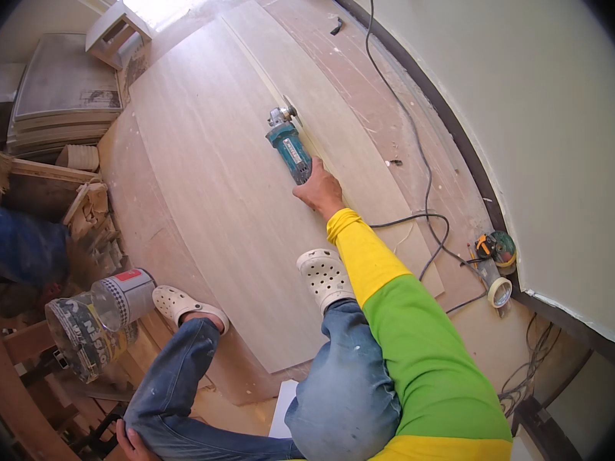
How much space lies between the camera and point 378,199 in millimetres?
586

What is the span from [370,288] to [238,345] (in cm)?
54.4

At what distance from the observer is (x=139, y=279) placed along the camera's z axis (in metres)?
0.61

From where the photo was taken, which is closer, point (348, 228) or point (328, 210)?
point (348, 228)

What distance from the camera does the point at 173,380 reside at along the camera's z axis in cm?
39.3

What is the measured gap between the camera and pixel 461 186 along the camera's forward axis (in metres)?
0.57

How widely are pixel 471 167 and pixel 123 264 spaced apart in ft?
3.96

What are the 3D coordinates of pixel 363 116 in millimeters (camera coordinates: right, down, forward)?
(152, -308, 578)

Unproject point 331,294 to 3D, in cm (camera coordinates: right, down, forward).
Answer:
(5.6, 14.8, 54.1)

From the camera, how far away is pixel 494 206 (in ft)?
1.69

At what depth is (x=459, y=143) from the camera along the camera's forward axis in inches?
21.28

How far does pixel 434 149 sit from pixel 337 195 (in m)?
0.33

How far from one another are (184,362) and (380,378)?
18.51 inches

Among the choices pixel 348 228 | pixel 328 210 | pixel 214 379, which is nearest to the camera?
pixel 348 228

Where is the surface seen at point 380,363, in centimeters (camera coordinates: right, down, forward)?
(8.8, 15.7, 24.2)

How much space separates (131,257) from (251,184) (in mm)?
548

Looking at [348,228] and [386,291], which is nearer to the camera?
[386,291]

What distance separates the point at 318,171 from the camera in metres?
0.51

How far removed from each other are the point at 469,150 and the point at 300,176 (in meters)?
0.46

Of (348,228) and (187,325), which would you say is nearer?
(348,228)

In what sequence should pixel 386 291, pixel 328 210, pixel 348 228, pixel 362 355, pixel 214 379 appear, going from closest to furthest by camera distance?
pixel 362 355 → pixel 386 291 → pixel 348 228 → pixel 328 210 → pixel 214 379

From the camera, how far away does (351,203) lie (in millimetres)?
591

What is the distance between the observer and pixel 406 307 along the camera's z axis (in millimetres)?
282
